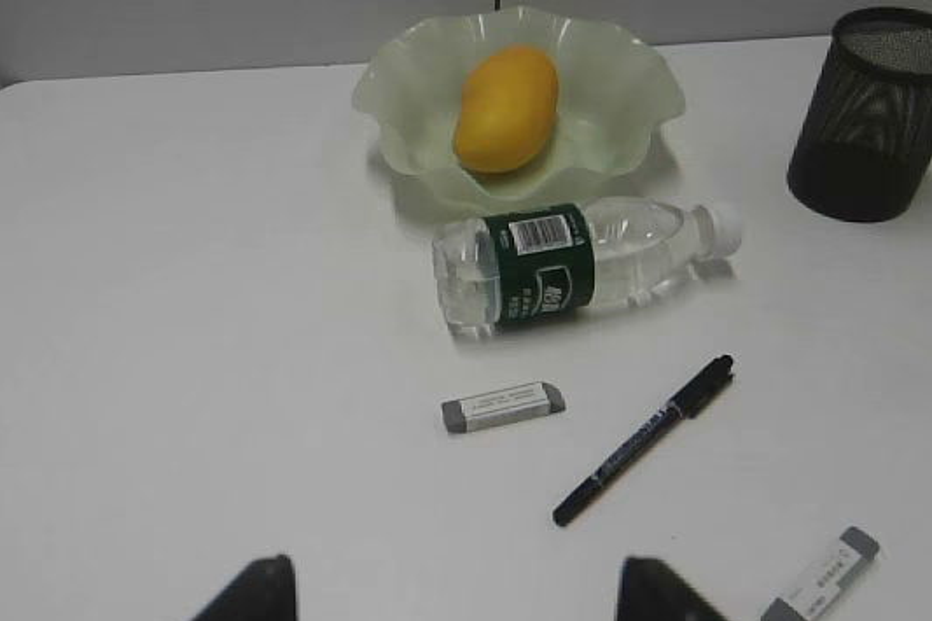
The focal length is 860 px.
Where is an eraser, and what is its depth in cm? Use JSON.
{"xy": [504, 404], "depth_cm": 44.4}
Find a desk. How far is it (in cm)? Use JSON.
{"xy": [139, 348], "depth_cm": 49.0}
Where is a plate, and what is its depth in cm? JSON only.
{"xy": [399, 98], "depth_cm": 59.7}
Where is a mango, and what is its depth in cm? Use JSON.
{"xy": [507, 109], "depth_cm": 55.5}
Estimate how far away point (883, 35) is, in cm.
52.7
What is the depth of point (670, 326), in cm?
49.0
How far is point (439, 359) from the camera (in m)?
0.479
